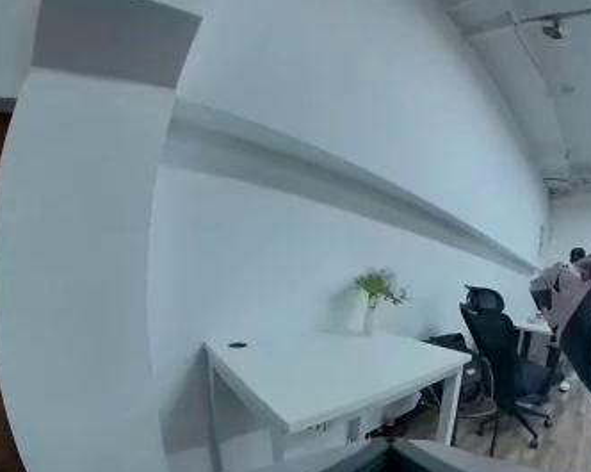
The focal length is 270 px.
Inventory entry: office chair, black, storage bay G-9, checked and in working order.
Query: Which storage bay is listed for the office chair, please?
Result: The office chair is listed in storage bay G-9.
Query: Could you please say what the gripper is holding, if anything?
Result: Nothing that can be seen.
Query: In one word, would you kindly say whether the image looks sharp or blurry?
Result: Blurry
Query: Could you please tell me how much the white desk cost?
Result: I'm sorry, but the desk's price can't be told from a photo.
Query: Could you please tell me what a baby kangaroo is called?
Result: A joey.
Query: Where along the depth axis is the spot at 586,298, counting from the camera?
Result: Approx. 0.14 meters.
